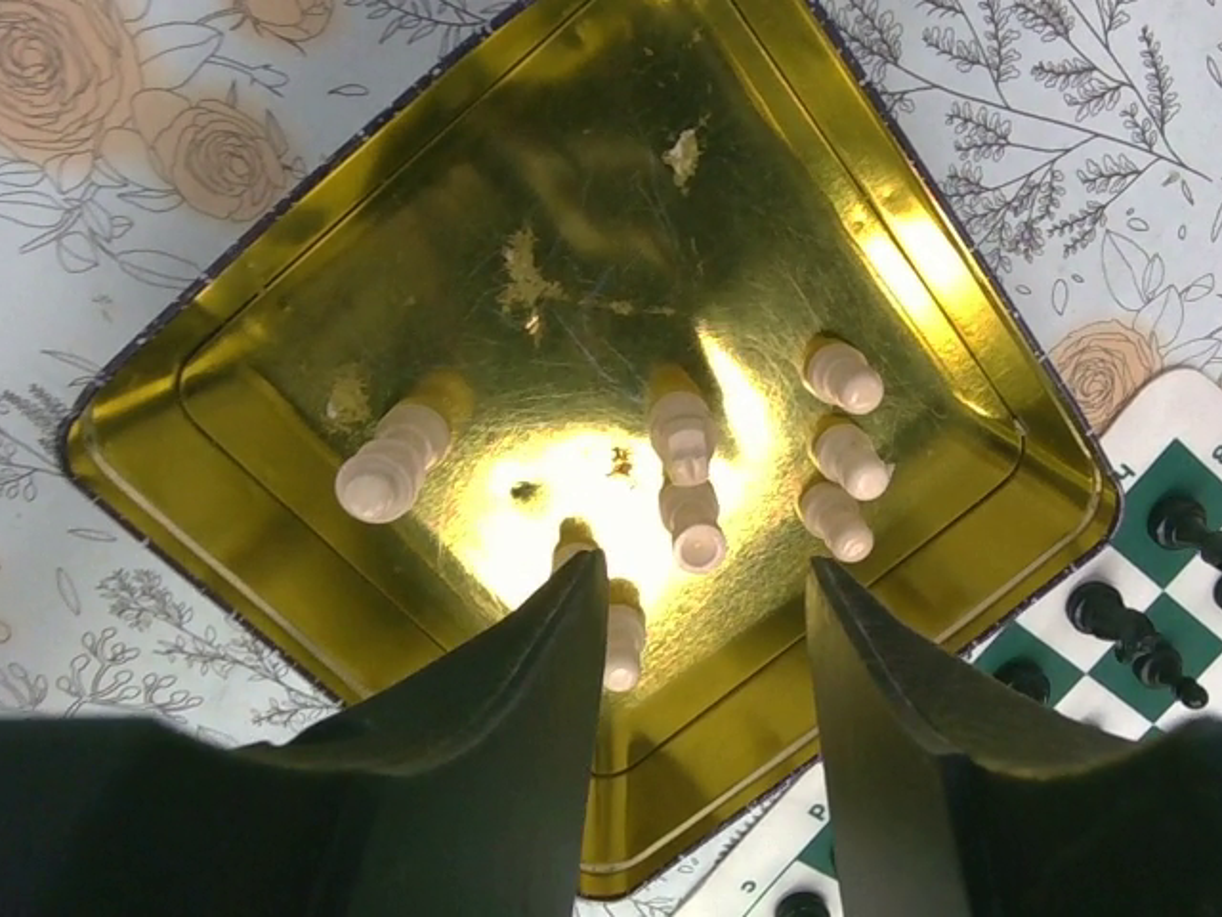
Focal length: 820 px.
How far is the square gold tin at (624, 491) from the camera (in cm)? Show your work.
True size ≈ 18.3 cm
Endpoints: (367, 140), (815, 752)
Size in pixels = √((815 − 367)² + (752 − 140)²) = 758 px
Distance = focal length × true size ÷ size in pixels = 820 × 18.3 ÷ 758 = 19.8 cm
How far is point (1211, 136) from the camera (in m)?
0.222
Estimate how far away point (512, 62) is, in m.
0.190
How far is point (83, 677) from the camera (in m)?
0.227
